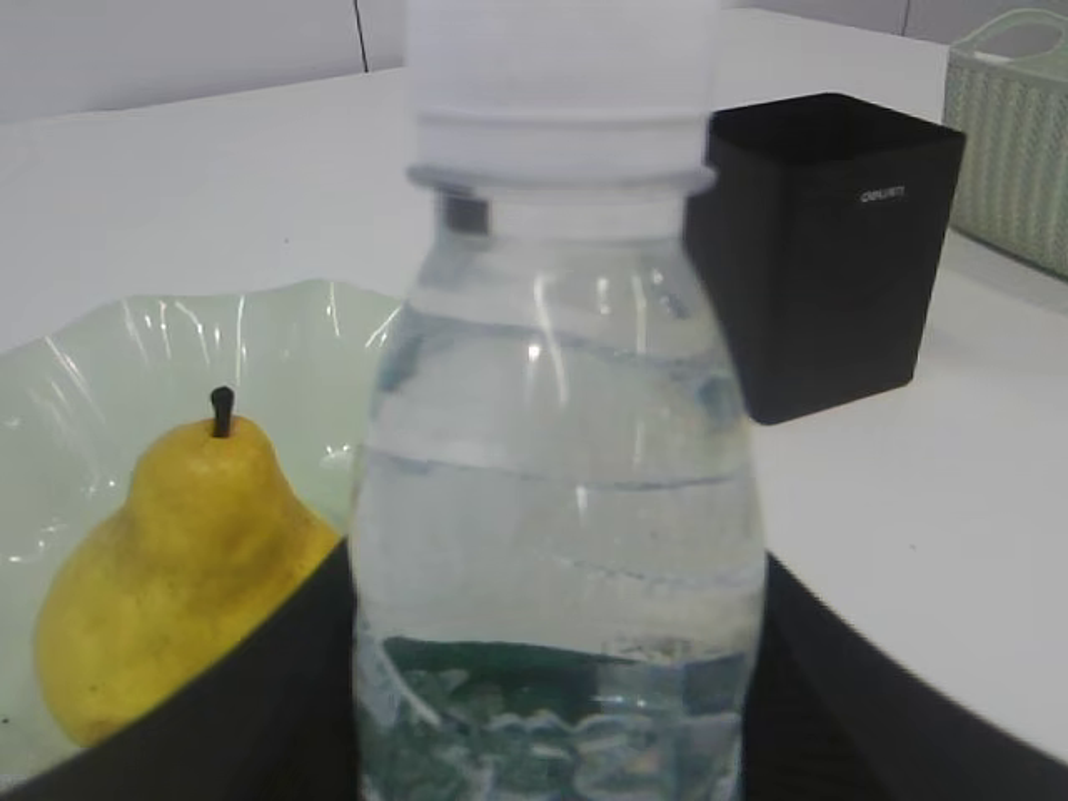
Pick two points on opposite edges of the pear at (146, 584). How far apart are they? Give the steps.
Real size ~ 6.9 cm
Opposite edges: (38, 676), (281, 472)
Apparent size = sqrt((281 - 38)**2 + (676 - 472)**2) = 317 px
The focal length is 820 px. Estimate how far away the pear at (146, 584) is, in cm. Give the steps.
Distance from the camera = focal length * real size / apparent size = 820 * 6.9 / 317 = 17.8 cm
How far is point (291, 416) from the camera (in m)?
0.308
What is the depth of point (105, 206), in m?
0.559
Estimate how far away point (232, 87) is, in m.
0.820
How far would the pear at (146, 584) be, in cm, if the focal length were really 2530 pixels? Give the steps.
Distance from the camera = focal length * real size / apparent size = 2530 * 6.9 / 317 = 55.1 cm
